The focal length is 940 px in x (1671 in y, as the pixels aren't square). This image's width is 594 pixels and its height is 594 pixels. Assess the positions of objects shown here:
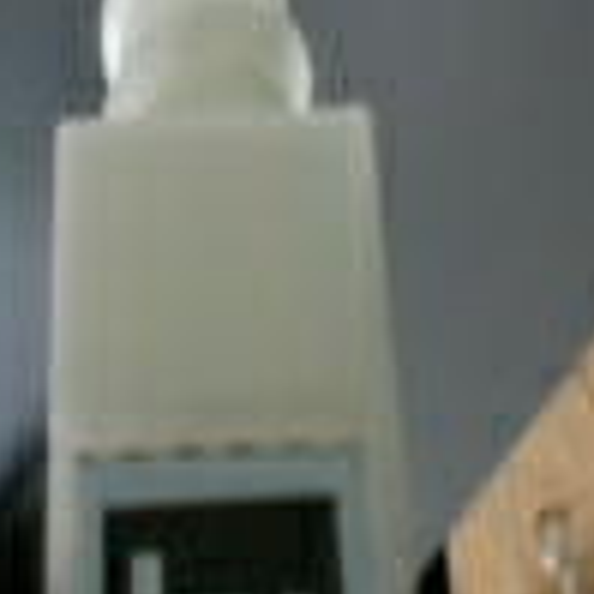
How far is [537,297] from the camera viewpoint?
0.342 m

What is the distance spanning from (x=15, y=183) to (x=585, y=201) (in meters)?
0.179

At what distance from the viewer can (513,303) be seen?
343 millimetres

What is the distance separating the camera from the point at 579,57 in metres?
0.282

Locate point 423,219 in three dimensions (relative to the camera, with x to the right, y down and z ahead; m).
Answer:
(0.040, -0.014, 0.313)

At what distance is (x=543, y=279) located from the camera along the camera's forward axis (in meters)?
0.337

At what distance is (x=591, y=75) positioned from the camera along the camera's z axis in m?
0.286

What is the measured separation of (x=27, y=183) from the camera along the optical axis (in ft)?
0.893

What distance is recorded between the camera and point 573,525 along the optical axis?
5.528ft

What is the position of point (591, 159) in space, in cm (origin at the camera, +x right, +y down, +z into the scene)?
(8.9, -2.4, 30.5)

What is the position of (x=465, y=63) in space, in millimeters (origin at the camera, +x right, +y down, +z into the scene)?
(47, -38, 278)

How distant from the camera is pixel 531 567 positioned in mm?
1661

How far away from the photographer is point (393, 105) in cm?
28.4
